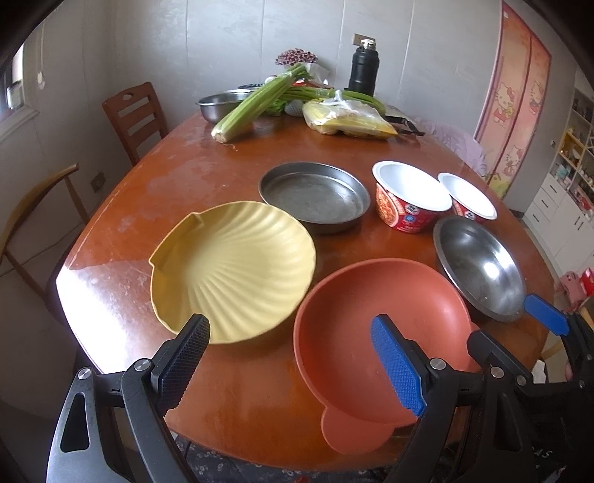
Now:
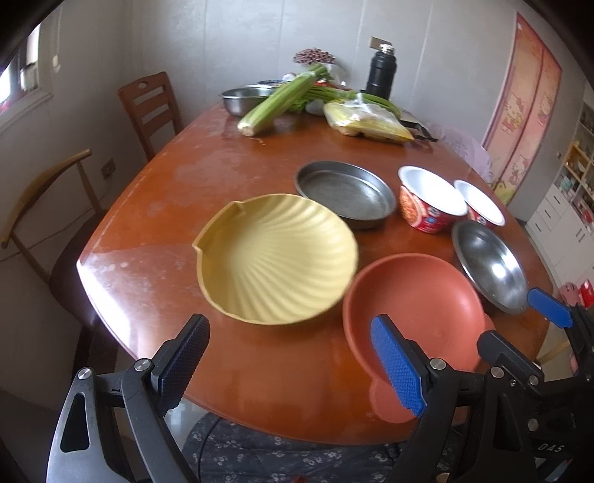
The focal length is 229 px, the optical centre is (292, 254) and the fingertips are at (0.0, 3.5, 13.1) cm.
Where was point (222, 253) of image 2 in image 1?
[178, 267]
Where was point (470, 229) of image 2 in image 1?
[456, 225]
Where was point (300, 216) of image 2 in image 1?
[260, 224]
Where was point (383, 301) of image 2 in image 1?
[350, 312]
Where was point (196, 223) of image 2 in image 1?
[160, 237]
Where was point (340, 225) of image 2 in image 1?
[301, 231]
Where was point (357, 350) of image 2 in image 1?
[305, 374]
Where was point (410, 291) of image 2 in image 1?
[382, 300]
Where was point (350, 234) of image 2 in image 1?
[310, 241]
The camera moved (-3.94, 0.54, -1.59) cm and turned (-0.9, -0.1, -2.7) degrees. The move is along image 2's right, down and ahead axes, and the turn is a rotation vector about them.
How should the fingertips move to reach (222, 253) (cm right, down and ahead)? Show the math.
Match in image 1: (178, 267)
Lens distortion: too large to triangulate
Estimated depth ≈ 21.4 cm
Right of the camera ≈ -6.8 cm
Down from the camera ≈ -0.1 cm
Offset = (right, down, depth) − fingertips = (-6.8, -0.1, 21.4) − (0.0, 3.5, 13.1) = (-6.8, -3.6, 8.3) cm
Between the fingers? no
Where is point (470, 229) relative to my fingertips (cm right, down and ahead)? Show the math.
Match in image 1: (456, 225)
Lens distortion: too large to triangulate
Estimated depth ≈ 23.7 cm
Right of the camera ≈ 23.7 cm
Down from the camera ≈ -3.3 cm
Offset = (right, down, depth) − fingertips = (23.7, -3.3, 23.7) − (0.0, 3.5, 13.1) = (23.7, -6.8, 10.6) cm
Between the fingers? no
